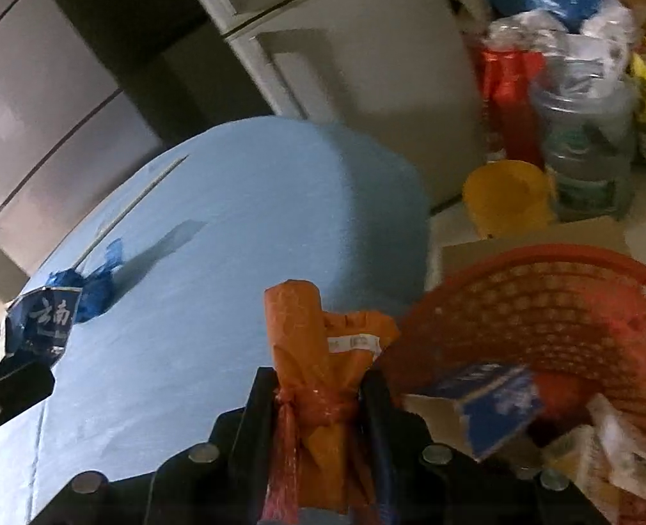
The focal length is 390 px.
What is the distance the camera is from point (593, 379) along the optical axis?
263mm

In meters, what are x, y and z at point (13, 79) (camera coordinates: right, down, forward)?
(-0.662, -0.401, 0.580)

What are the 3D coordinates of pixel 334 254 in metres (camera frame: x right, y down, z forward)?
(0.008, -0.005, 0.265)

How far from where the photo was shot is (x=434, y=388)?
253 millimetres

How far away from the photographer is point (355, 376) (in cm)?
10.6

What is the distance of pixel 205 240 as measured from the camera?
375 millimetres

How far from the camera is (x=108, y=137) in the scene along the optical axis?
0.737 meters

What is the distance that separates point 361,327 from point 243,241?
23.2cm

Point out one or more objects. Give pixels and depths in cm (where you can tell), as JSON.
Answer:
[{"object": "water jug", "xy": [590, 144]}, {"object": "crumpled orange wrapper", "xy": [309, 330], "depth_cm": 11.0}, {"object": "yellow bucket", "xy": [504, 199], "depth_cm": 81.3}, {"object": "red basket", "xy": [597, 311], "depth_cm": 23.9}]

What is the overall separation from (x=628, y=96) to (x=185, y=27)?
1.387 metres

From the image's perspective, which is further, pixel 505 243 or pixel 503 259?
pixel 505 243

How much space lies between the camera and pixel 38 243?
32.38 inches

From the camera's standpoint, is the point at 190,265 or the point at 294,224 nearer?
the point at 294,224

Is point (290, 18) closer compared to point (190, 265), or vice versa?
point (190, 265)

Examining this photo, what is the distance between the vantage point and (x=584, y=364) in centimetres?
26.8

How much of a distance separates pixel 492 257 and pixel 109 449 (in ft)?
1.040

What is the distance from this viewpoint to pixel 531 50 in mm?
775

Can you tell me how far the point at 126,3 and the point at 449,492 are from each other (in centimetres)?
158.0
